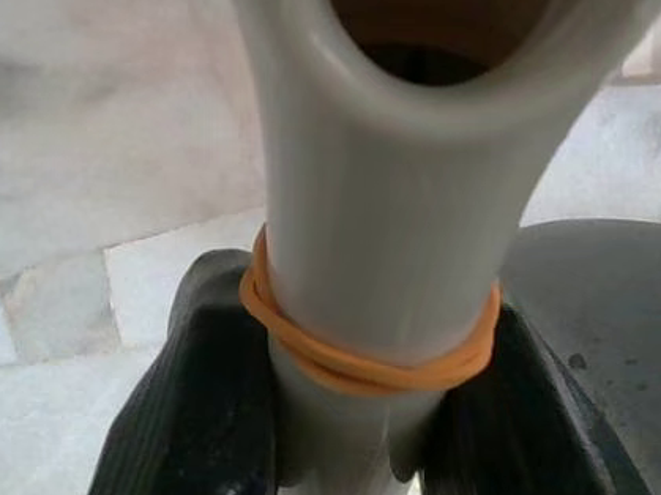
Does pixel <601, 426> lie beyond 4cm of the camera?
yes

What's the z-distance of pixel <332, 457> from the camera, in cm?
7.4cm

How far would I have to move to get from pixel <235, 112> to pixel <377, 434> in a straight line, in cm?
59.1cm

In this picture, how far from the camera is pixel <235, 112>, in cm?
63.0cm

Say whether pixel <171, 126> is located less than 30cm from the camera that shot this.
no

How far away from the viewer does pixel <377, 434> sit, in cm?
6.8cm

